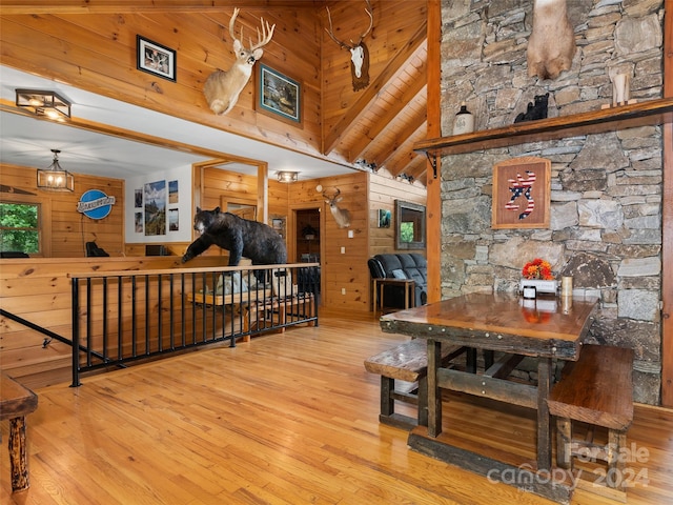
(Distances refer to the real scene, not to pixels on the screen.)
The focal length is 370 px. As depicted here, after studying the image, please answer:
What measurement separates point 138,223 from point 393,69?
17.6 ft

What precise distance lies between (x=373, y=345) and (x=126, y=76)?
3679mm

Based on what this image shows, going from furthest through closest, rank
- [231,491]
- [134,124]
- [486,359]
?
[134,124], [486,359], [231,491]

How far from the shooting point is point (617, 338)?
9.05 feet

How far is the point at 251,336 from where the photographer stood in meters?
4.85

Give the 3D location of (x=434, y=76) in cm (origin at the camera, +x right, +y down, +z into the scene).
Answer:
(96, -172, 365)

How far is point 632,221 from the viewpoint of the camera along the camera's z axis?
2721mm

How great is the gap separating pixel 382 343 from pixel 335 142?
318cm

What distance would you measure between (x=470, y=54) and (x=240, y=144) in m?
2.95

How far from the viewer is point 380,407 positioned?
252 centimetres

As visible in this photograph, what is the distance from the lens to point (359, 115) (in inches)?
217

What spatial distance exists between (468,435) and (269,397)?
1.37 metres

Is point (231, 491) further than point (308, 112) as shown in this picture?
No

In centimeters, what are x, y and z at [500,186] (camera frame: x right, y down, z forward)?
(141, -57, 323)

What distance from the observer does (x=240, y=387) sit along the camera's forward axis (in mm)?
2932

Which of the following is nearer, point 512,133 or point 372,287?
point 512,133

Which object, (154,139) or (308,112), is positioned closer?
(154,139)

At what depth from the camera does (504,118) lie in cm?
325

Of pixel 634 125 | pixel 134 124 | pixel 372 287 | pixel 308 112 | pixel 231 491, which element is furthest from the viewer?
pixel 372 287

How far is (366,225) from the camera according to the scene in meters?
6.87

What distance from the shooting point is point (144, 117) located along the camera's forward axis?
3904 mm

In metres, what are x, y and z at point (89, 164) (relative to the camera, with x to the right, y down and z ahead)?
(-4.12, -1.47, 6.26)

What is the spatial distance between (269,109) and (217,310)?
2.75 metres
